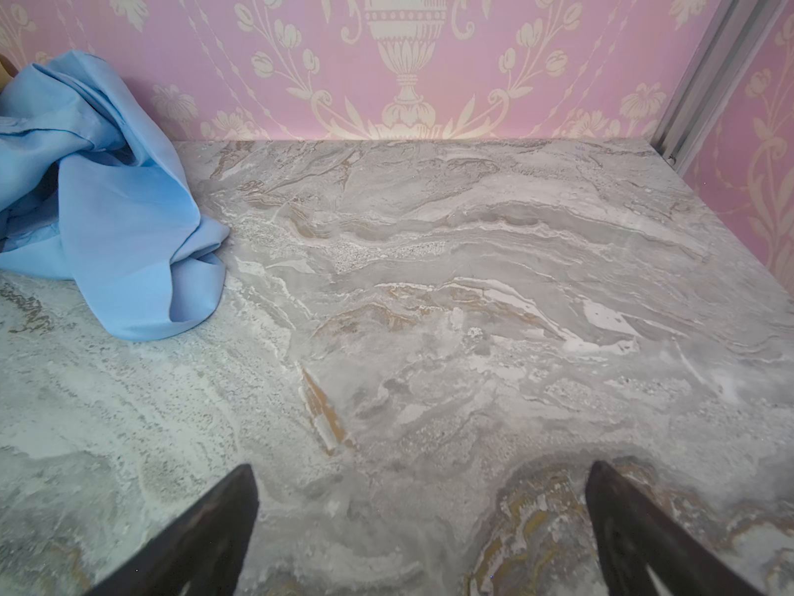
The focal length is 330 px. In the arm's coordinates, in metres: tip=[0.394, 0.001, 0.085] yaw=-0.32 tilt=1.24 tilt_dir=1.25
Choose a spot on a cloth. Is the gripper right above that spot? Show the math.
Cloth: at (63, 175)
Spot straight below the gripper: (415, 538)
Error right in the image ≈ -0.269 m
Error up in the image ≈ 0.210 m
Image right, in the arm's axes = (cos(yaw), sin(yaw)) = (cos(-0.32), sin(-0.32)) = (0.949, -0.315)
Image up, in the arm's axes = (-sin(yaw), cos(yaw)) = (0.315, 0.949)
Move = error right × image right + error up × image up = -0.269 × (0.949, -0.315) + 0.210 × (0.315, 0.949) = (-0.189, 0.284) m
Goal = tip + move = (0.394, 0.001) + (-0.189, 0.284) = (0.205, 0.285) m
Length of the move = √((-0.189)² + 0.284²) = 0.341 m
Lined up (within 0.02 m)? 0.341 ≥ 0.02, so no
